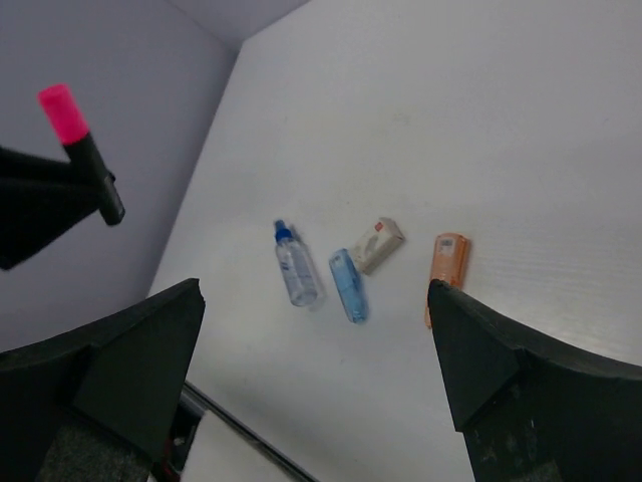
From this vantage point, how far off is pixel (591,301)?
Around 25.8 centimeters.
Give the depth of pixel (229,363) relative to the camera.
Around 52.1 centimeters.
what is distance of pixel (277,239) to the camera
Around 49.7 centimeters.
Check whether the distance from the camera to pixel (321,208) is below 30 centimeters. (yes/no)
No.
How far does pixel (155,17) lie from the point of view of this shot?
Around 82.6 centimeters.
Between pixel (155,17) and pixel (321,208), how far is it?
Around 65.2 centimeters.
